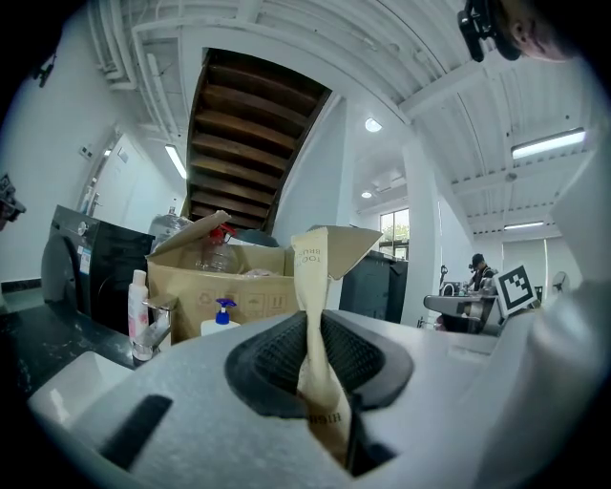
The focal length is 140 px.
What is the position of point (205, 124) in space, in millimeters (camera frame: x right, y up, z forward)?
(-1098, 1260, 1070)

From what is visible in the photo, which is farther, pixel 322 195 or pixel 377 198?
pixel 377 198

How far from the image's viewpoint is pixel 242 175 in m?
1.601

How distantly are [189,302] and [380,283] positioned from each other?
1.158 metres

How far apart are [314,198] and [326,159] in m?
0.341

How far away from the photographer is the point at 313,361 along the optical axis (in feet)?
0.307

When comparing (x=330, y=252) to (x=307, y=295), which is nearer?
(x=307, y=295)

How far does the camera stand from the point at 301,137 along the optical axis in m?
1.361

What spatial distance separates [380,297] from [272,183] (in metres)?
1.751

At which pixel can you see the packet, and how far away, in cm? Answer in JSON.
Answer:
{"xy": [312, 278], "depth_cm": 11.8}

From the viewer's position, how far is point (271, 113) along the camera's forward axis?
1119 mm

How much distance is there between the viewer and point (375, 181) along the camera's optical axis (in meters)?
5.192

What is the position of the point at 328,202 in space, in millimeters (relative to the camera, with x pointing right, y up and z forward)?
(125, 258, 898)

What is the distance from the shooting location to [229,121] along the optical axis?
43.96 inches

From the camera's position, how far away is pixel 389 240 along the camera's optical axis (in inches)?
238.86

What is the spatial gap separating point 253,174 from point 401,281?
6.884 feet

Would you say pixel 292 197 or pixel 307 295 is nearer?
pixel 307 295

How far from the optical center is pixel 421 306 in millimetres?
938
